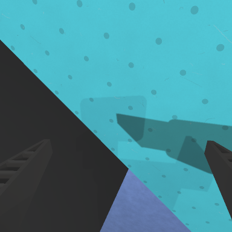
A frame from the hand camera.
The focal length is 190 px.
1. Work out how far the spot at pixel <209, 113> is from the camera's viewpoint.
about 0.128 m
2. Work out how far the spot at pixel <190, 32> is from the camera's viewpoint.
about 0.106 m
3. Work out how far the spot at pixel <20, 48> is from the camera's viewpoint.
about 0.165 m
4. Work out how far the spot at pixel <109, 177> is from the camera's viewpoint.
about 0.540 m
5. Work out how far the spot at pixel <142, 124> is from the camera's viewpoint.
about 0.157 m
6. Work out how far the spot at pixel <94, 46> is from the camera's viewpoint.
about 0.135 m
